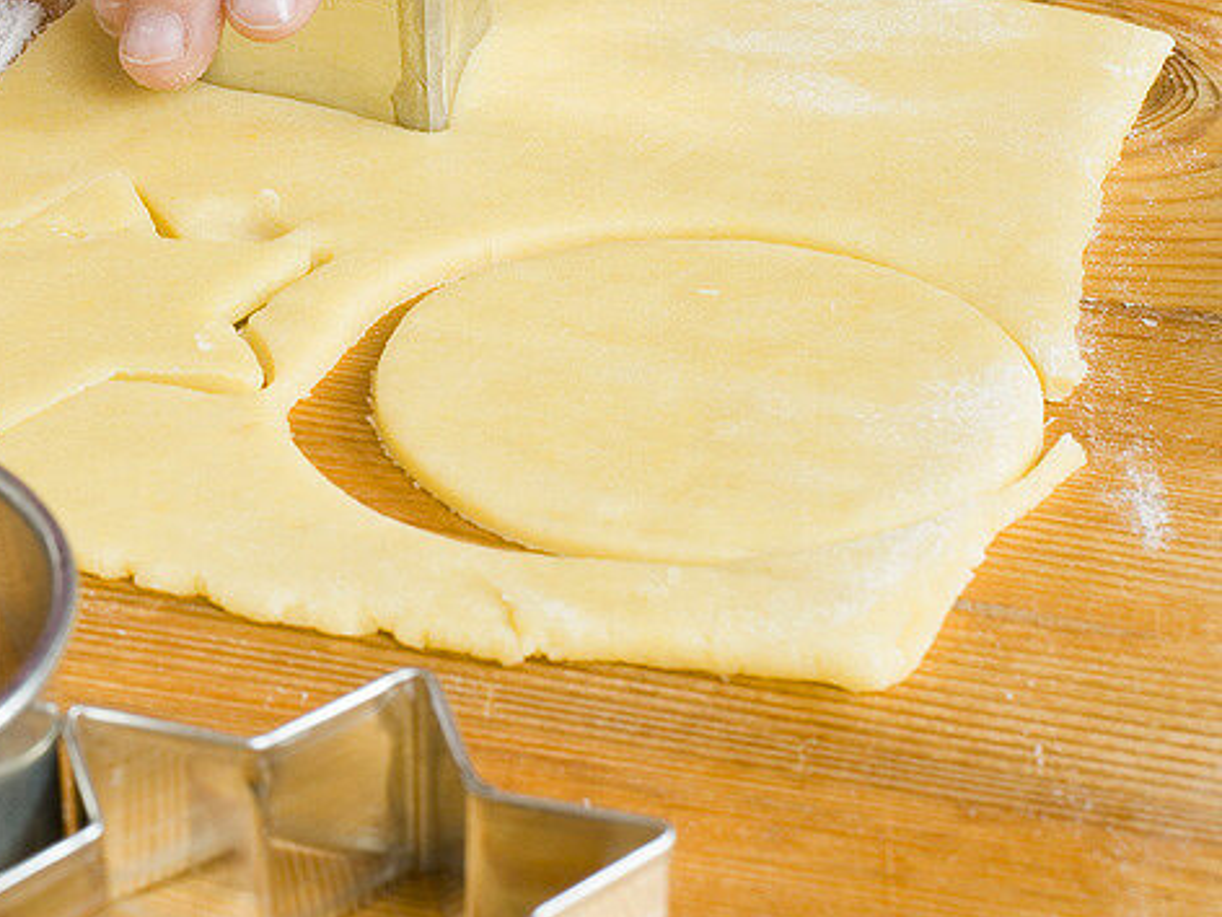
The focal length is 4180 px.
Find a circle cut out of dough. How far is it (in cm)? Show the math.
Position in the image: (702, 402)
Edges: (371, 395), (1039, 402)
Apparent size = sqrt((1039 - 371)^2 + (402 - 395)^2) = 668 px
True size: about 8.3 cm
Distance from the camera = focal length * true size / apparent size = 4180 * 8.3 / 668 = 51.9 cm
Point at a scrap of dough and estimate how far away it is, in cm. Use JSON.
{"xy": [524, 177], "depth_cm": 56.7}
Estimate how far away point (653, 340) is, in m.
0.529
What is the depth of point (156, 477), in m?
0.509
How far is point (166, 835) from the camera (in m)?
0.445
